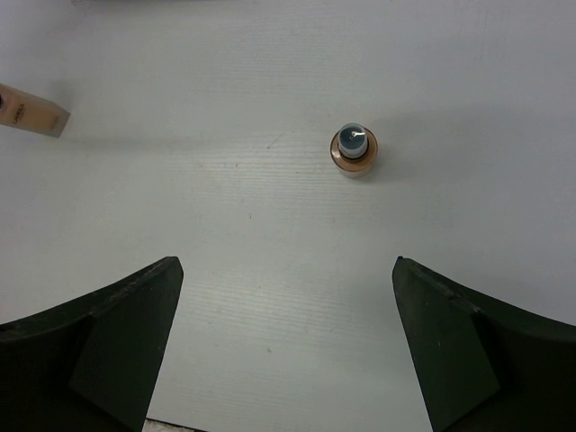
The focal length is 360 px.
distance camera to the table seen at x=226, y=207 (cm): 34.8
point x=119, y=247 camera range (cm): 37.3
nearest to cam (the bottle seen at x=353, y=149|point x=25, y=70): bottle seen at x=353, y=149
point x=133, y=73 z-depth (cm): 36.6
straight-line distance point x=25, y=70 to the table seen at x=226, y=207 (cm): 28.3
farther one between point x=169, y=297 and point x=428, y=375: point x=169, y=297
